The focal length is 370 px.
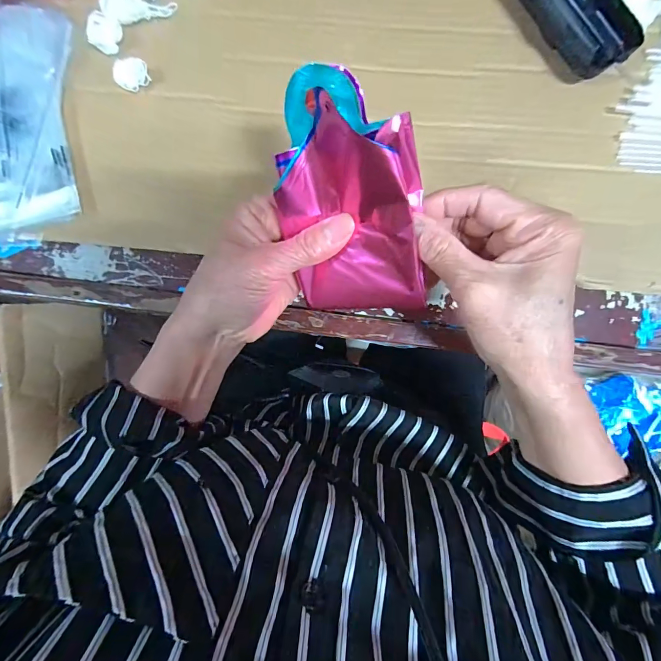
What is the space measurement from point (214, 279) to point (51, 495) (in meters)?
0.203

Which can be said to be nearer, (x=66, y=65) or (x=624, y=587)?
(x=624, y=587)

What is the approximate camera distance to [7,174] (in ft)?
1.094

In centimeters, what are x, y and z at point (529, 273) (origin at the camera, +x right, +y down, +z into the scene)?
(10.8, -3.1, 20.0)

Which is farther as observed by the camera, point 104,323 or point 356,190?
point 104,323

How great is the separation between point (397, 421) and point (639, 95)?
35.0 centimetres

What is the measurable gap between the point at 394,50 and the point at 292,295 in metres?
0.268

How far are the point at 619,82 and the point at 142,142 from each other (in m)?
0.429

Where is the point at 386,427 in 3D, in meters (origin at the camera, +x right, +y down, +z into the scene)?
(0.052, 0.089, 0.340)

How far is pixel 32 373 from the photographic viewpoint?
1.786 feet

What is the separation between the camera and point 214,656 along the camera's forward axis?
15.6 cm

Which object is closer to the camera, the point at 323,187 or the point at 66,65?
the point at 323,187

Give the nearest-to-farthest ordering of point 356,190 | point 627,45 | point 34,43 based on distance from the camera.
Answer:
point 356,190 → point 627,45 → point 34,43

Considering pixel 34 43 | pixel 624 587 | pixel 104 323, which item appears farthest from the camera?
pixel 104 323

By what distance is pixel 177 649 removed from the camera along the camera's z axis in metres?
0.156

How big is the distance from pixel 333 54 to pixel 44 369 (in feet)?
1.906

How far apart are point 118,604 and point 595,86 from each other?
1.619 feet

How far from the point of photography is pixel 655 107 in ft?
1.025

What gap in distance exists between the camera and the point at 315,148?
0.704ft

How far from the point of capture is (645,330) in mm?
328

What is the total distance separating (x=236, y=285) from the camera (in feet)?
0.768

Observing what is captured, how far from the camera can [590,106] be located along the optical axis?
1.063 feet

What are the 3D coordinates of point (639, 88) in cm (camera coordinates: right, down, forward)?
(26.4, -20.7, 31.5)
